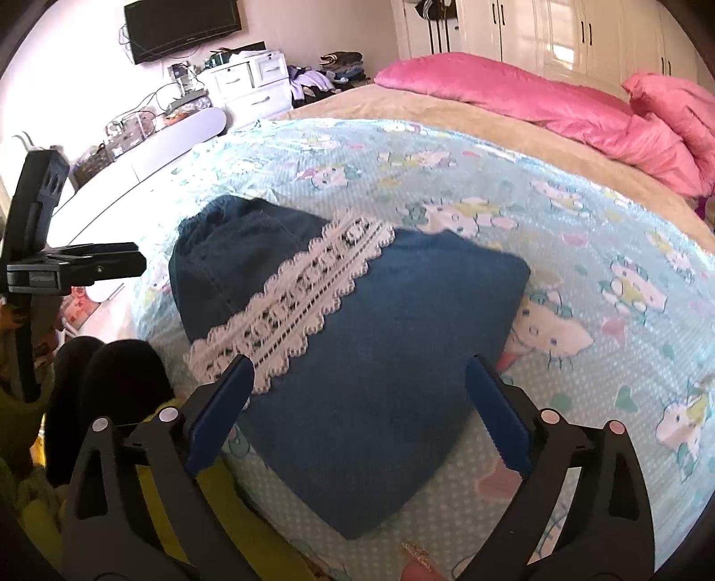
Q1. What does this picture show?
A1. A dark blue garment with a band of pale lace lies on a bed with a light blue cartoon-patterned sheet, with a black gripper in front and a bright pink duvet, white furniture and a screen behind.

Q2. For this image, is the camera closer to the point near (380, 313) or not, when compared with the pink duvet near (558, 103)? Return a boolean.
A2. true

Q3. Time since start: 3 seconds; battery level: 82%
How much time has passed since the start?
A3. 3 seconds have passed since the start.

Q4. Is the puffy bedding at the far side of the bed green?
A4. No, the puffy bedding at the far side of the bed is pink.

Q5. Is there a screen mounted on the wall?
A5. Yes, there is a black screen on the wall at the upper left.

